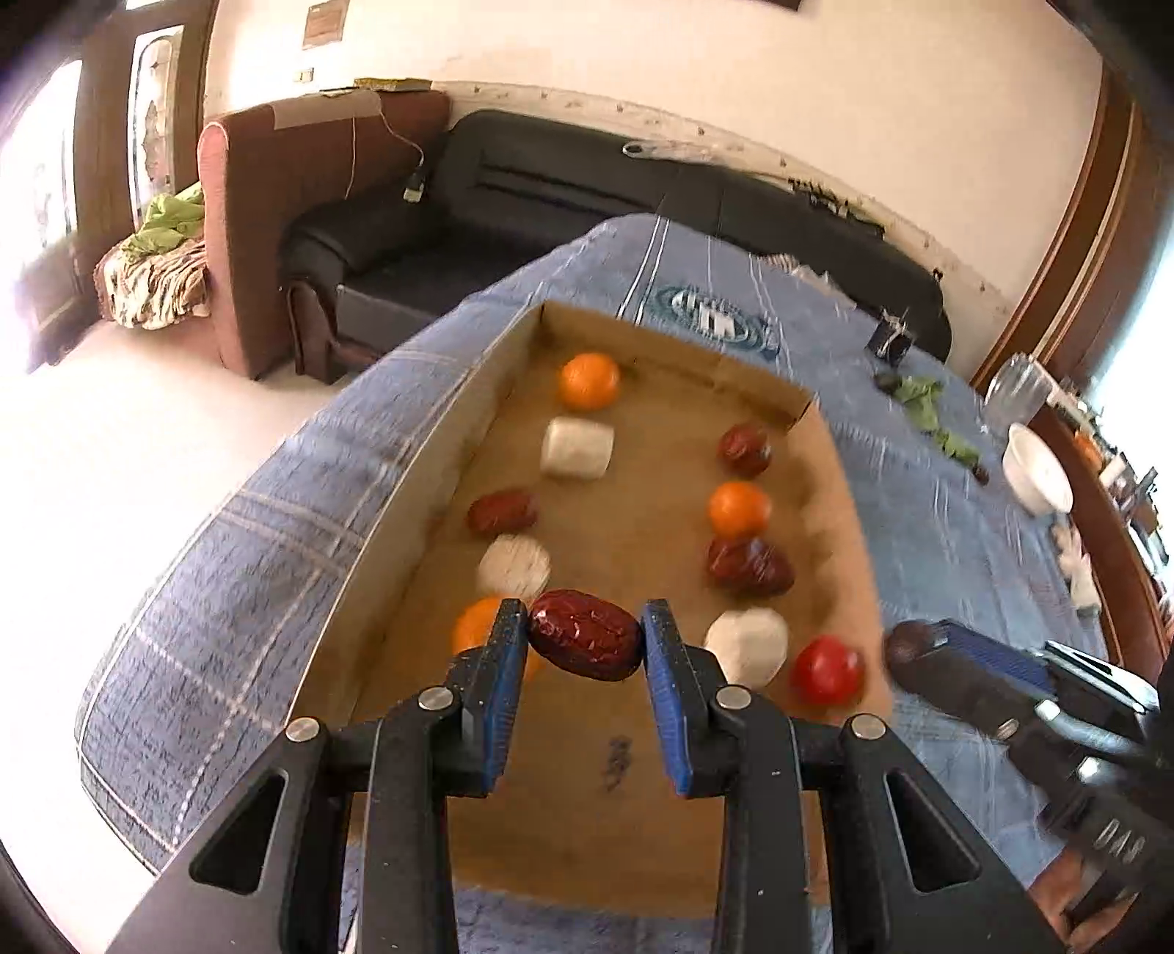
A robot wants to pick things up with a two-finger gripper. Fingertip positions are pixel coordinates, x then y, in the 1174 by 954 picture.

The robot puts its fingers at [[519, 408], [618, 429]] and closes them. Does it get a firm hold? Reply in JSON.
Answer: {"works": false, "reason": "misses"}

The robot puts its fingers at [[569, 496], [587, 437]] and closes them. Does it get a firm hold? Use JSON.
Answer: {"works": true}

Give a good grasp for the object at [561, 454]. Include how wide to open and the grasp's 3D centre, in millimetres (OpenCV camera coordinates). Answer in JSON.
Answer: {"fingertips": [[517, 449], [624, 462]], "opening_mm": 56, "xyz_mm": [-7, -19, 226]}

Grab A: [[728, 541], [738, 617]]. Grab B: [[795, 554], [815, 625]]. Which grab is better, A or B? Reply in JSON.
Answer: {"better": "A", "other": "misses"}

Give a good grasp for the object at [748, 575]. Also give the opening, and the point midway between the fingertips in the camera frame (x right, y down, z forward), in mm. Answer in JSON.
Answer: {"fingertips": [[732, 523], [751, 643]], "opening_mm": 66, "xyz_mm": [73, 40, 200]}

